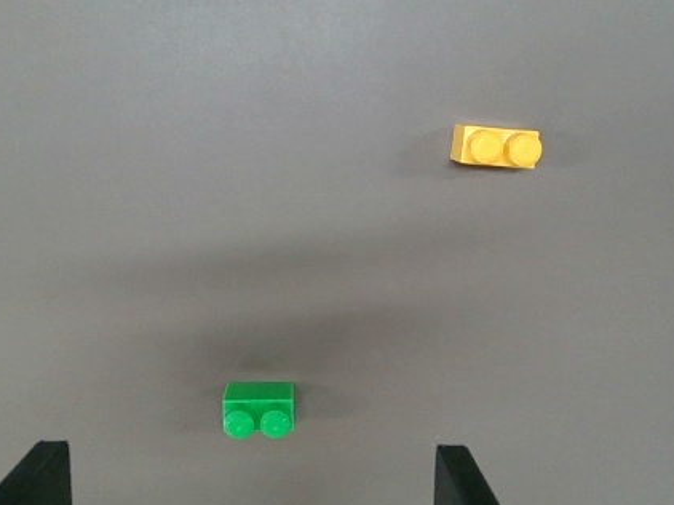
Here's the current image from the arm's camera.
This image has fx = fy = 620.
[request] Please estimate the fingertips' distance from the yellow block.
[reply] Approx. 38.8 centimetres
